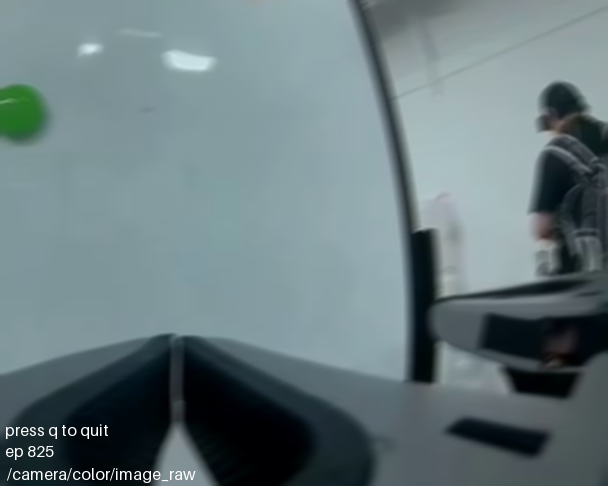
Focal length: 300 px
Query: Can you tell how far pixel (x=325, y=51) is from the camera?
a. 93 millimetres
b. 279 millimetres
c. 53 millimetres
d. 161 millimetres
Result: b
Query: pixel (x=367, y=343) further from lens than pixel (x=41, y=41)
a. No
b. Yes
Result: b
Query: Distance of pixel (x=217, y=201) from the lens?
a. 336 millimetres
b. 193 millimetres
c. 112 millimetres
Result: b
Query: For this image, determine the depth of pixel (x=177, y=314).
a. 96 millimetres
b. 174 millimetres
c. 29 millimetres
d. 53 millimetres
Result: b
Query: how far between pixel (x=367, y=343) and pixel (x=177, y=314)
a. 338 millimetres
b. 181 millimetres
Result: b
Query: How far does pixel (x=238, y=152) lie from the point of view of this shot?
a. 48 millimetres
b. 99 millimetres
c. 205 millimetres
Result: c
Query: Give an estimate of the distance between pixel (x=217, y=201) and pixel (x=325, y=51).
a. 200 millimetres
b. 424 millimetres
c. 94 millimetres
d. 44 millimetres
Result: a
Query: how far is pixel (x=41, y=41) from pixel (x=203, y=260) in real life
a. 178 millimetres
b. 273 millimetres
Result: a
